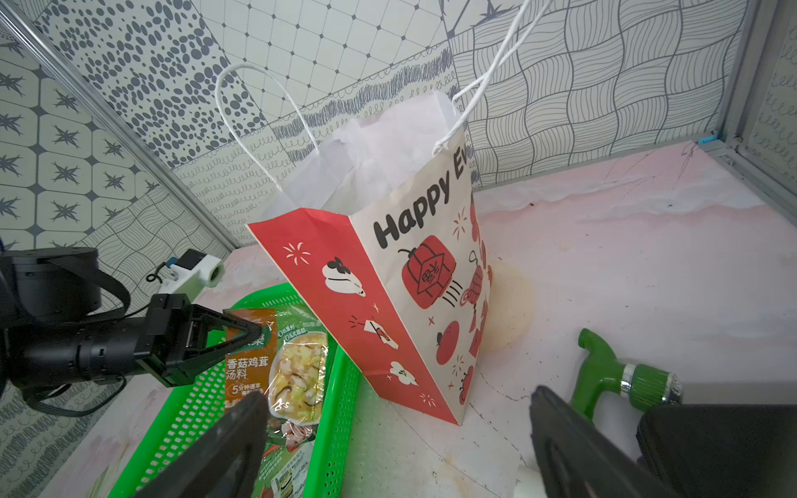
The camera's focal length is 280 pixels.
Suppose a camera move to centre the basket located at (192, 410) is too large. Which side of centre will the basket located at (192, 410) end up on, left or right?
right
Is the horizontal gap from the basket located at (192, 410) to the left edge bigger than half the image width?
no
